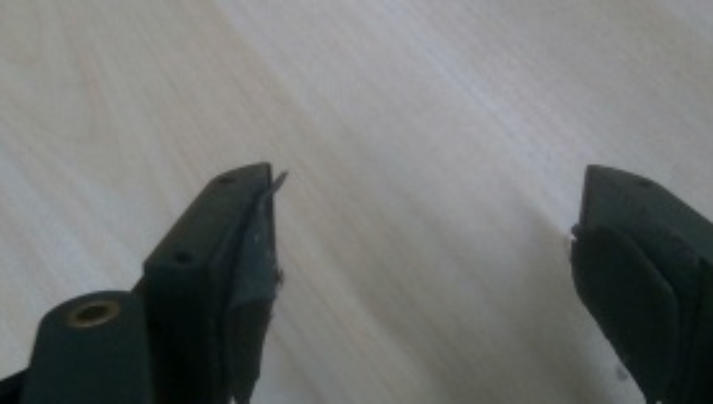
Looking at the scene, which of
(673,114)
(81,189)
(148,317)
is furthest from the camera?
(81,189)

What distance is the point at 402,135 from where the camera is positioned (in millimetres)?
131

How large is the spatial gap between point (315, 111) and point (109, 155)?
0.054 meters

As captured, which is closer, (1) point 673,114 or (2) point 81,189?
(1) point 673,114

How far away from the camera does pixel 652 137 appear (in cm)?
12.1

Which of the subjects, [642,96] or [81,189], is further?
[81,189]

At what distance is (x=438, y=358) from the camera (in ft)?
0.398

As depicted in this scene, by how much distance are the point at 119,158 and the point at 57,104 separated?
0.98 inches

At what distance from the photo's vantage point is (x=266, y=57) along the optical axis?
0.141 m

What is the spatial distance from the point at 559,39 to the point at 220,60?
84mm

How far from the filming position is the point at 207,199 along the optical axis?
0.084m

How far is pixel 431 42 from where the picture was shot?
0.134m

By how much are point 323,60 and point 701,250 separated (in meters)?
0.096

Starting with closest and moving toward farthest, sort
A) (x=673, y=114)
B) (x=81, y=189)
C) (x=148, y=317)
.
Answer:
(x=148, y=317)
(x=673, y=114)
(x=81, y=189)

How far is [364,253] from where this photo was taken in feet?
0.420

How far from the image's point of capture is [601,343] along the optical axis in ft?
0.382

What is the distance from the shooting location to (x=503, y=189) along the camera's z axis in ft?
0.410

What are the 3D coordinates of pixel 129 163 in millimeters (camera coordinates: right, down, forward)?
(-57, -10, 142)

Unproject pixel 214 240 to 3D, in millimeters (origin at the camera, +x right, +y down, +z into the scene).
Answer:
(-18, 5, 73)

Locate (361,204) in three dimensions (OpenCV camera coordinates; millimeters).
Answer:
(1, 0, 130)

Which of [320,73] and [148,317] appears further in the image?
[320,73]

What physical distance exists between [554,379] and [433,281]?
3.2 centimetres

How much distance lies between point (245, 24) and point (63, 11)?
0.054 metres
